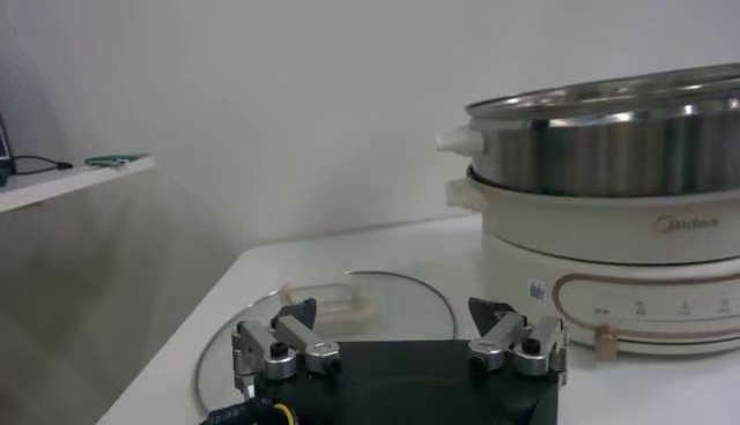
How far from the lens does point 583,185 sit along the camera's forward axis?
292mm

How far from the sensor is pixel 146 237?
29.98 inches

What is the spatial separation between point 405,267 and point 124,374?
741 millimetres

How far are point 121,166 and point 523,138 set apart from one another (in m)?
0.52

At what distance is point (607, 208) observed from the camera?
0.29 meters

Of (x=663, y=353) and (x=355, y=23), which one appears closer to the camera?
(x=663, y=353)

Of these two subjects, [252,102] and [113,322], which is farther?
[113,322]

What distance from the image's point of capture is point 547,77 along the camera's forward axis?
2.177ft

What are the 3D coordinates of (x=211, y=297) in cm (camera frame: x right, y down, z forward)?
(-24.6, 12.3, 57.3)

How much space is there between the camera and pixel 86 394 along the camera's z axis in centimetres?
87.8

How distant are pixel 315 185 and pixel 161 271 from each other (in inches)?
14.82

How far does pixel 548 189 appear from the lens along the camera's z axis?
1.024 feet

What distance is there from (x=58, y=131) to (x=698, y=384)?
38.61 inches

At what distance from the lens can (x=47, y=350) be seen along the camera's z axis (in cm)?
84.0

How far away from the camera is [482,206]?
39.3 centimetres

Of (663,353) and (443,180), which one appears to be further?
(443,180)

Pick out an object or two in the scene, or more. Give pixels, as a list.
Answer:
- cover (382, 306)

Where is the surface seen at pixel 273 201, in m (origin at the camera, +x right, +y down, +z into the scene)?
(-0.195, -0.028, 0.738)
